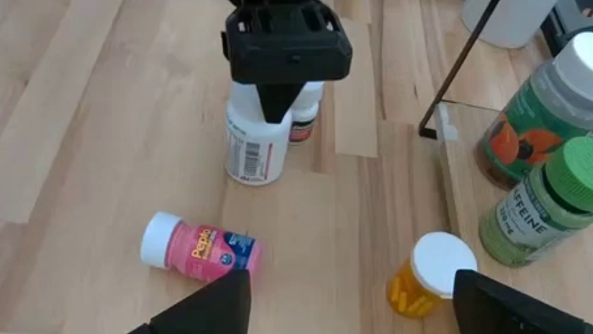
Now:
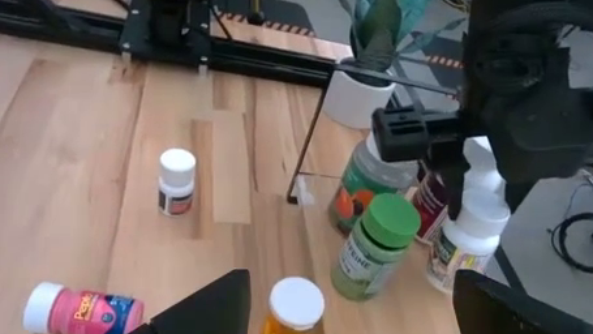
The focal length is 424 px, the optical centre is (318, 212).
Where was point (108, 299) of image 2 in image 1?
[227, 237]
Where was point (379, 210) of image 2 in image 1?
[578, 163]
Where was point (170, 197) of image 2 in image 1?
[290, 121]
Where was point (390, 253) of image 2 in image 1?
[578, 218]
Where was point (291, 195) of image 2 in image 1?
[426, 126]
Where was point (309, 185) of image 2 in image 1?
[452, 117]
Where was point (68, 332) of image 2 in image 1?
[185, 269]
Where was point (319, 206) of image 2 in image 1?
[465, 144]
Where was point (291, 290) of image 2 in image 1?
[435, 245]
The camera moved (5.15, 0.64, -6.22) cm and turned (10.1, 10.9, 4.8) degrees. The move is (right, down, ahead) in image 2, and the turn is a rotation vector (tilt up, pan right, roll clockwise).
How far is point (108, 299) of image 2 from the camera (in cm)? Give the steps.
In image 1: (227, 237)
Lens distortion: small
Without the rotation = (227, 237) rotated by (-10.1, -10.9, -4.8) degrees = (140, 330)
Disparity in x = 140 − 108 = 32 px
Pixels from centre = 140 − 318 = -178 px
Depth = (focal length × move right − pixels from centre × move ahead) / disparity = (424 × 5.15 − (-178) × (-6.22)) / 32 = (2183.6 − 1107.16) / 32 = 1076.44 / 32 = 33.6 cm
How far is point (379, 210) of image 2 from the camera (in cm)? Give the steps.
In image 1: (578, 163)
Lens distortion: small
Without the rotation = (578, 163) rotated by (-10.1, -10.9, -4.8) degrees = (474, 223)
Disparity in x = 474 − 379 = 95 px
Pixels from centre = 474 − 318 = 156 px
Depth = (focal length × move right − pixels from centre × move ahead) / disparity = (424 × 5.15 − 156 × (-6.22)) / 95 = (2183.6 − (-970.32)) / 95 = 3153.92 / 95 = 33.2 cm
